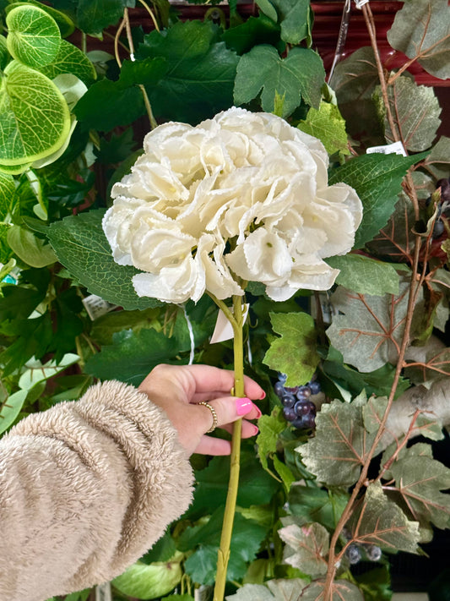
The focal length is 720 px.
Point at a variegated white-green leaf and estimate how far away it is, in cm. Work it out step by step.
Location: (32, 35)
Endpoints: (18, 6), (46, 63)
Apparent size = sqrt((46 - 18)^2 + (63 - 6)^2) = 64 px
Actual size: about 5.1 cm
Distance = focal length * actual size / apparent size = 720 * 5.1 / 64 = 57.4 cm
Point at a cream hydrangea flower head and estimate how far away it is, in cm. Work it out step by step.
Location: (230, 209)
Endpoints: (105, 216), (359, 204)
Apparent size = sqrt((359 - 105)^2 + (216 - 204)^2) = 254 px
Actual size: about 17.6 cm
Distance = focal length * actual size / apparent size = 720 * 17.6 / 254 = 49.9 cm
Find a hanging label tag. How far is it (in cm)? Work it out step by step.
Location: (388, 149)
Endpoints: (365, 150), (404, 150)
Apparent size = 404 - 365 = 39 px
Actual size: about 3.4 cm
Distance = focal length * actual size / apparent size = 720 * 3.4 / 39 = 62.8 cm
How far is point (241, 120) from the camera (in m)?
0.49
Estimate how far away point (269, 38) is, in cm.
63.3
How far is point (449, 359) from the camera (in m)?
0.65
